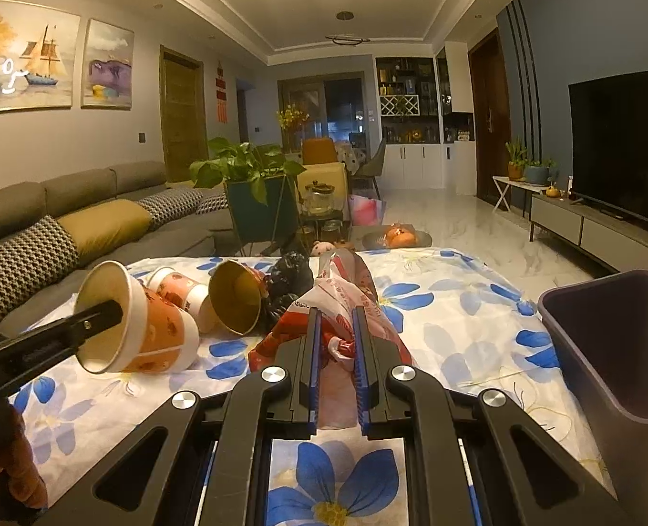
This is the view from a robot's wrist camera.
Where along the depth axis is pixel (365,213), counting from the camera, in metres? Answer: 2.219 metres
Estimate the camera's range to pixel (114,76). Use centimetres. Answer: 159.0 centimetres
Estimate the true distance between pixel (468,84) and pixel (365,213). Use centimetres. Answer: 316.1 centimetres
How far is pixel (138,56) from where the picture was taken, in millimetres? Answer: 1795 millimetres
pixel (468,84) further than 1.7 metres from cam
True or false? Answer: true
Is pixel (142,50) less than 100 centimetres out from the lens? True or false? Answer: false
